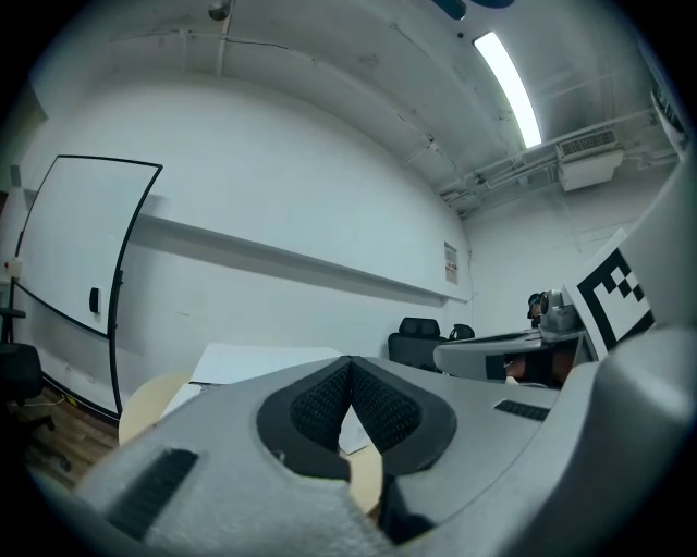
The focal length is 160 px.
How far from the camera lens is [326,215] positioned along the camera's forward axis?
111.5 centimetres

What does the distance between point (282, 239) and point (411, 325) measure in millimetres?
1170

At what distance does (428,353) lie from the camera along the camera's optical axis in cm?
111.3

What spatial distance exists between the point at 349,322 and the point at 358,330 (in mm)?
112

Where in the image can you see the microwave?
(256, 366)

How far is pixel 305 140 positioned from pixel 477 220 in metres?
2.859

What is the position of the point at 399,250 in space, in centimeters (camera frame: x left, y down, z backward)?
(-46.6, -24.0, -145.8)

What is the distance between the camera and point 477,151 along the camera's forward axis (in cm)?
134.6

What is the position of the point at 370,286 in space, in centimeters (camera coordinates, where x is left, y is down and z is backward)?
(-19.3, 8.5, -139.2)

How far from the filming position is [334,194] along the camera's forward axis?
117.3cm

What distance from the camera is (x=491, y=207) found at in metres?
2.075

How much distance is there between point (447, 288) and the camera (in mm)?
1850

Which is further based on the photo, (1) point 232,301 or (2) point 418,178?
(2) point 418,178

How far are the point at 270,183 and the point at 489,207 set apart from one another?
3123mm

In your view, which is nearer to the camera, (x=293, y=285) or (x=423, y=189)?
(x=293, y=285)

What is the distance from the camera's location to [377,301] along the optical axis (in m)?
1.408

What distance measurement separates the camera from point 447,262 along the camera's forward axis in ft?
6.385

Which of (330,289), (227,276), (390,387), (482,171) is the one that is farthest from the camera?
(482,171)
